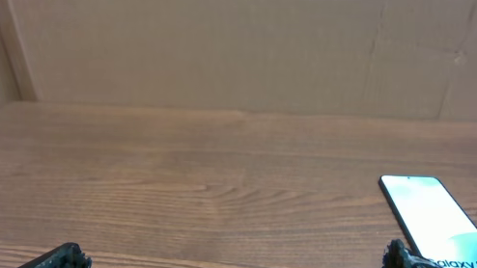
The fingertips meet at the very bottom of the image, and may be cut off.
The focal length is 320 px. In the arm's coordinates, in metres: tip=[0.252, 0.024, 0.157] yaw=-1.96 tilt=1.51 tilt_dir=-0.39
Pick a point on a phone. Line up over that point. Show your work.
Phone: at (446, 239)
Spot straight below the gripper: below the image
Error right in the image ≈ 0.217 m
Error up in the image ≈ 0.166 m
Image right, in the arm's axes = (cos(yaw), sin(yaw)) = (cos(-1.96), sin(-1.96)) = (-0.379, -0.925)
Image up, in the arm's axes = (-sin(yaw), cos(yaw)) = (0.925, -0.379)
Move = error right · image right + error up · image up = 0.217 · (-0.379, -0.925) + 0.166 · (0.925, -0.379) = (0.071, -0.264) m
New position = tip + move = (0.252, 0.024) + (0.071, -0.264) = (0.323, -0.240) m
Distance to move = √(0.071² + (-0.264)²) = 0.273 m
Lined up already (within 0.02 m)? 0.273 ≥ 0.02, so no
